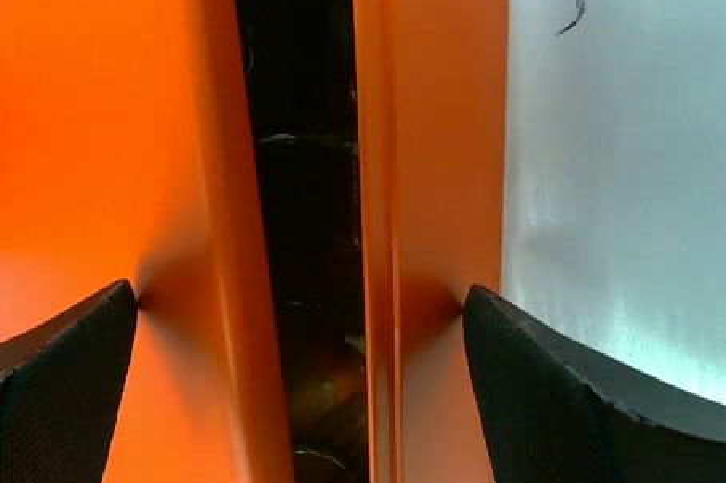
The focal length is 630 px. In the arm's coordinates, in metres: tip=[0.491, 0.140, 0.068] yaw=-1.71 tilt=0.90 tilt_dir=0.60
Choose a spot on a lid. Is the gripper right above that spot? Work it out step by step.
Lid: pixel (74, 34)
Going straight down, the gripper lands at: (297, 300)
Error right in the image: about -0.049 m
Error up in the image: about 0.061 m
Image right, in the arm's axes = (cos(yaw), sin(yaw)) = (cos(-1.71), sin(-1.71)) = (-0.139, -0.990)
Image up, in the arm's axes = (-sin(yaw), cos(yaw)) = (0.990, -0.139)
Move = error right * image right + error up * image up = -0.049 * (-0.139, -0.990) + 0.061 * (0.990, -0.139) = (0.067, 0.040) m
New position = tip + move = (0.491, 0.140) + (0.067, 0.040) = (0.558, 0.180) m
Length of the move = sqrt(0.067^2 + 0.040^2) = 0.078 m
Lined up (within 0.02 m)? 0.078 >= 0.02, so no
